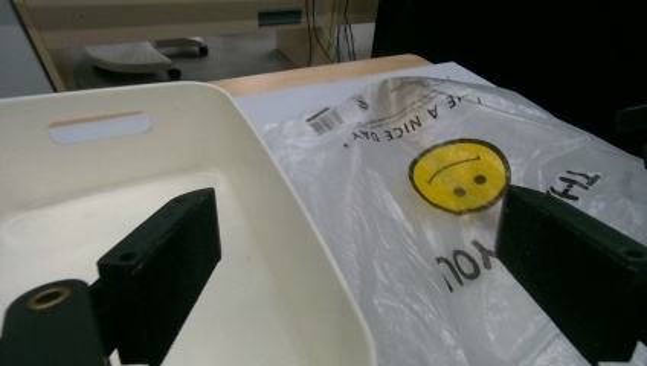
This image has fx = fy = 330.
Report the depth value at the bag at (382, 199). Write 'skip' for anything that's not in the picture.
about 13.0 in

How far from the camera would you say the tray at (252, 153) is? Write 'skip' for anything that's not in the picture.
about 9.5 in

